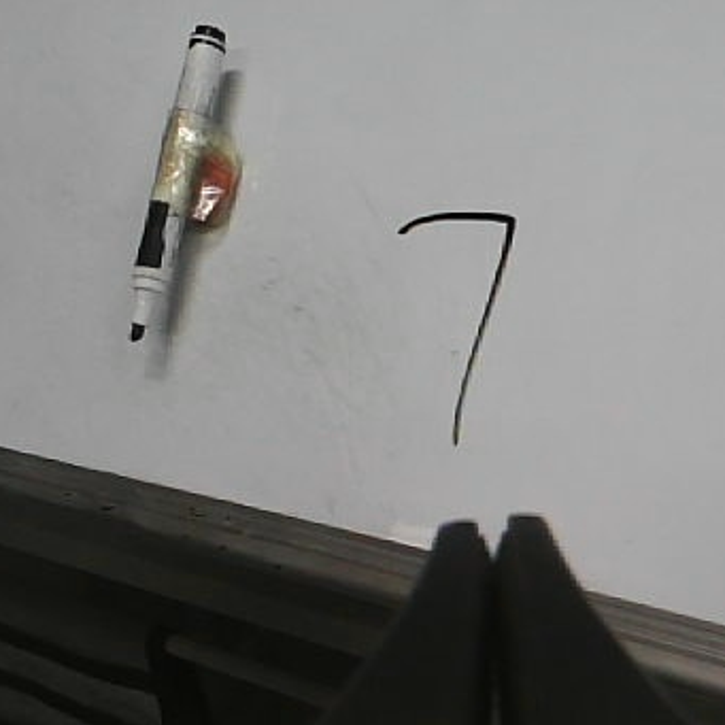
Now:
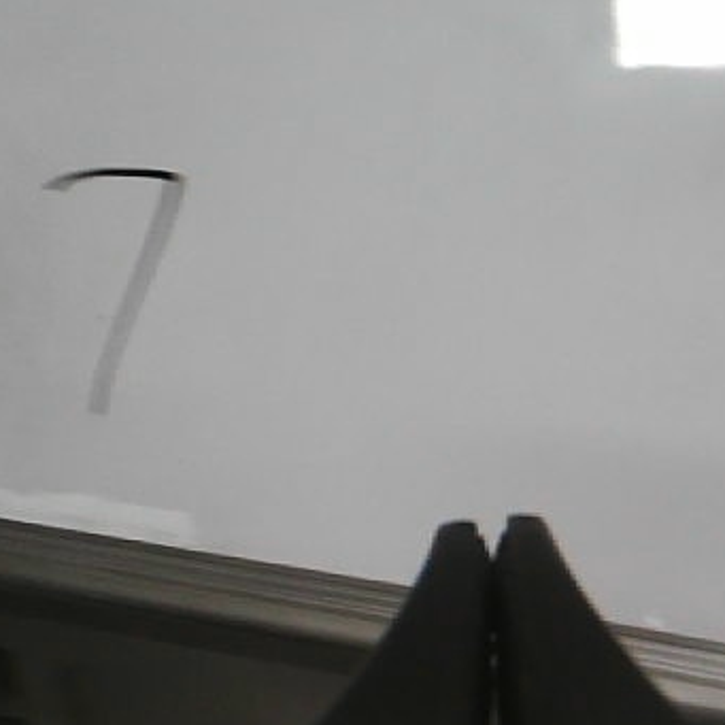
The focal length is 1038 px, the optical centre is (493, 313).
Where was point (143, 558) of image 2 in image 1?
hidden
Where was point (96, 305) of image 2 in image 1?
[448, 339]
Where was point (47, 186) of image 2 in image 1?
[398, 229]
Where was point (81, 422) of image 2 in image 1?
[440, 451]
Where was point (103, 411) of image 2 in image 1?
[459, 441]
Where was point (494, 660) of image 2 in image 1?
on the gripper
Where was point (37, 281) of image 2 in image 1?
[393, 317]
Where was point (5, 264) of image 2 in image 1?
[363, 302]
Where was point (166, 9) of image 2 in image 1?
[500, 51]
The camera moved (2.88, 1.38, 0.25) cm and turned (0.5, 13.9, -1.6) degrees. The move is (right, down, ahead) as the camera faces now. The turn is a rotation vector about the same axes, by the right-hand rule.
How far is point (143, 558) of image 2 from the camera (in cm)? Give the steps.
Same point in image 1: hidden, so can't triangulate
Depth by eye ≈ 32.4 cm
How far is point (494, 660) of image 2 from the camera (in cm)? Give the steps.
Same point in image 1: it moves with the camera, so can't triangulate
Depth by eye ≈ 8.8 cm
